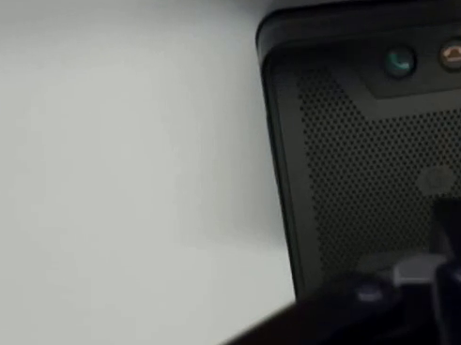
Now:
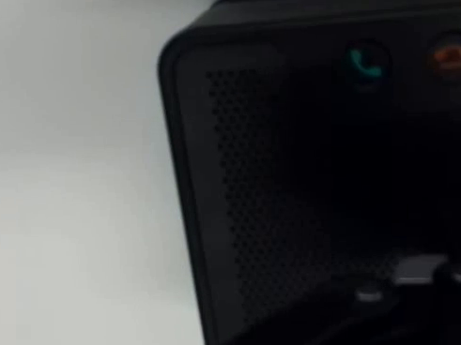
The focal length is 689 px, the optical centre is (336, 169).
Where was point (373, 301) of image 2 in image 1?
on the gripper
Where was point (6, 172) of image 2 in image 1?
[105, 150]
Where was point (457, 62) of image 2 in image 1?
[458, 57]
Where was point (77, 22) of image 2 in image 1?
[162, 34]
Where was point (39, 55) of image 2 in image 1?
[133, 59]
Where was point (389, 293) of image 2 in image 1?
on the gripper
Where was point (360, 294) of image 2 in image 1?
on the gripper
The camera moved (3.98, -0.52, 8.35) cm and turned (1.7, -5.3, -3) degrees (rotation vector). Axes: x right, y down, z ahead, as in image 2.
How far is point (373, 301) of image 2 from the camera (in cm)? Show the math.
Same point in image 1: it moves with the camera, so can't triangulate
Depth by eye ≈ 11.7 cm
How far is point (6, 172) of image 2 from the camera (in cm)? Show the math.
Same point in image 1: (105, 150)
Lens distortion: small
Corrected for the turn = (105, 150) rotated by (-1.7, 5.3, 3) degrees = (175, 161)
Shift in x = 175 - 6 = 169 px
Pixels from centre = 175 - 336 = -161 px
Depth = (focal length × move right - pixels from centre × move ahead) / shift = (689 × 3.98 - (-161) × 8.35) / 169 = (2742.22 - (-1344.35)) / 169 = 4086.57 / 169 = 24.2 cm
